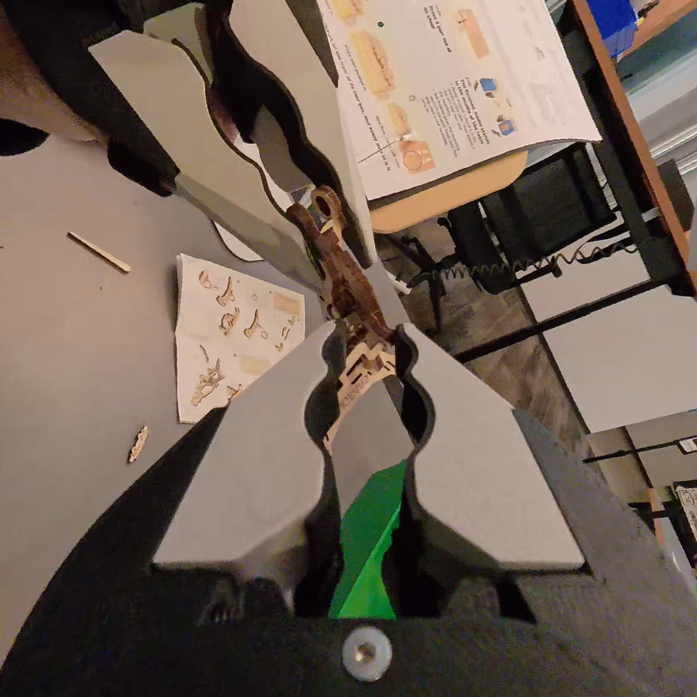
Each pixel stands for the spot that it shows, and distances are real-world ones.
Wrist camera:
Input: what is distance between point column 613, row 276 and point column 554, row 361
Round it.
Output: ~1.1 m
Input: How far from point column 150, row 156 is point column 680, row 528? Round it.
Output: ~3.4 m
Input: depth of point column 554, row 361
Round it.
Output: ~4.6 m
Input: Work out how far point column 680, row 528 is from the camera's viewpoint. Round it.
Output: ~2.5 m
